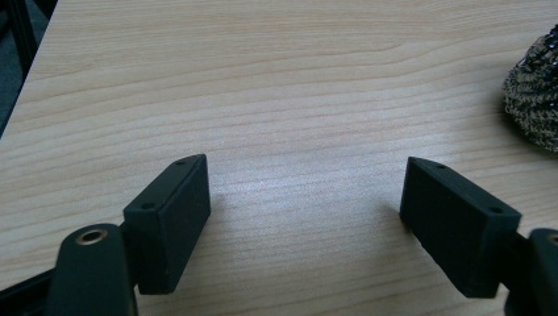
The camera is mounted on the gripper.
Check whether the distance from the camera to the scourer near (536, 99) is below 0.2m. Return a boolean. True
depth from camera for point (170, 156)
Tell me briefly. In camera coordinates, point (170, 156) has a depth of 0.119m.
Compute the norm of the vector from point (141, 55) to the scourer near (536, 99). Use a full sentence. The straight-line distance between point (141, 55) and the scourer near (536, 99) is 0.175m.
